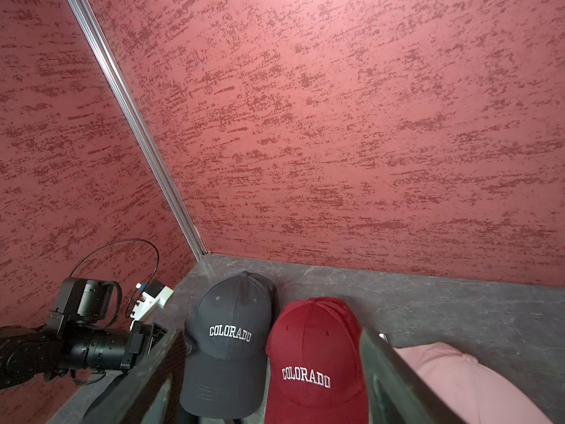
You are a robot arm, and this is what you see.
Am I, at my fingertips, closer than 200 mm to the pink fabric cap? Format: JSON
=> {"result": false}
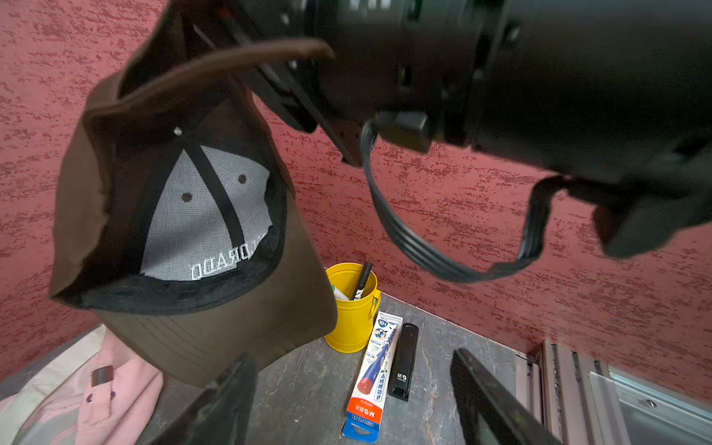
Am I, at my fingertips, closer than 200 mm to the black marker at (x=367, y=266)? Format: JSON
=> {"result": false}
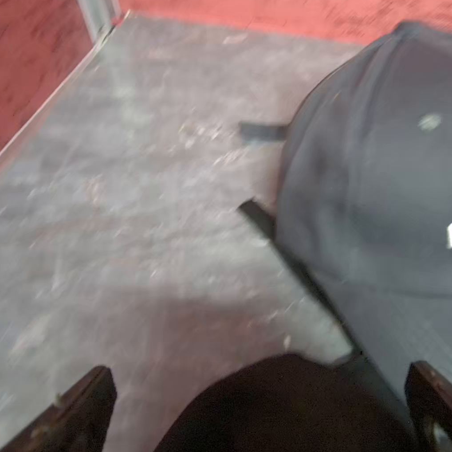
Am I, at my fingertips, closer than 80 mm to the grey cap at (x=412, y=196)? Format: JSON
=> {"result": false}
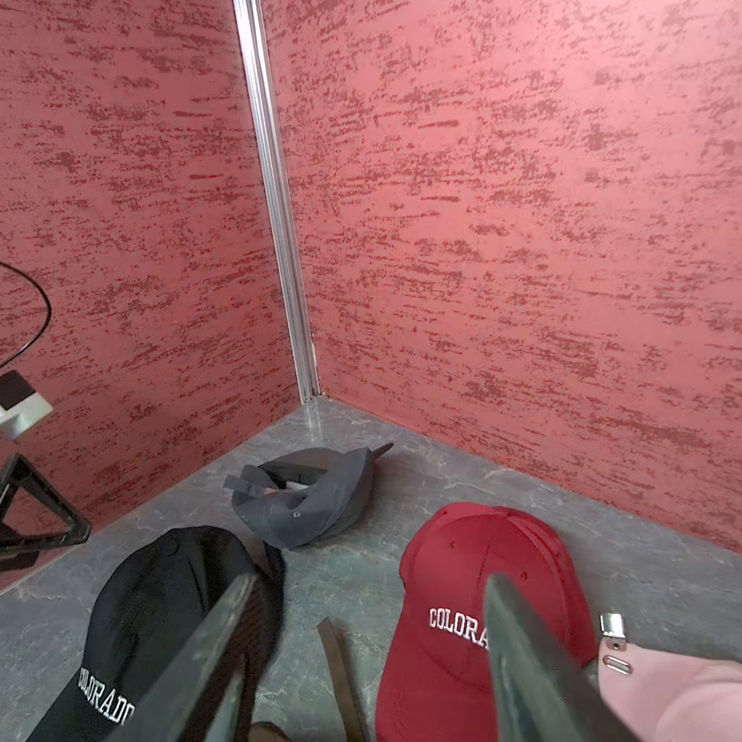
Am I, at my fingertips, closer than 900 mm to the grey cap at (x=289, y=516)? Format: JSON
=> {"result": true}
